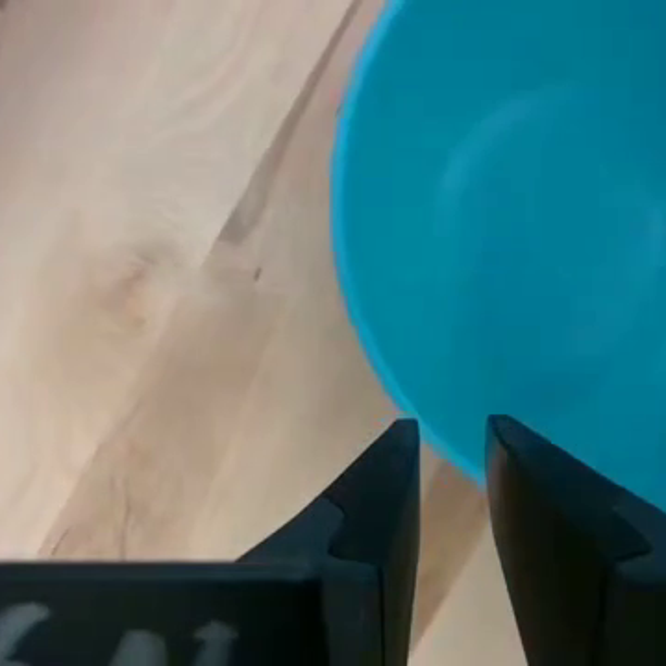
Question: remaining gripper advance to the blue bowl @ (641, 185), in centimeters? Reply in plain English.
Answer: The approach depth from the fingertips to the blue bowl @ (641, 185) is about 10.9 centimeters.

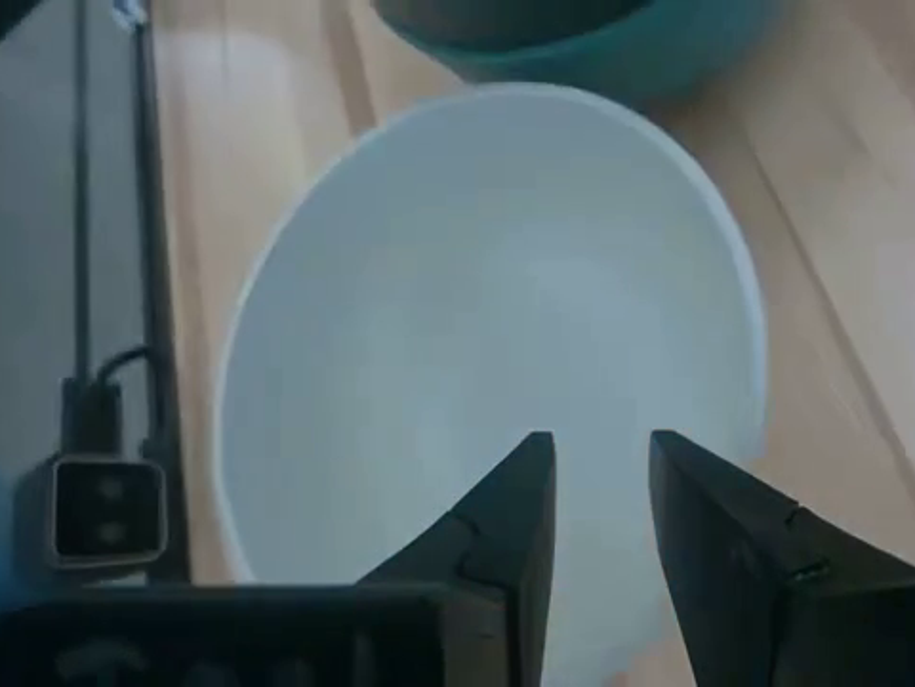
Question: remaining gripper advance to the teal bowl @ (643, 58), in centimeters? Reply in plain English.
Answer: The approach depth from the fingertips to the teal bowl @ (643, 58) is about 7.9 centimeters.

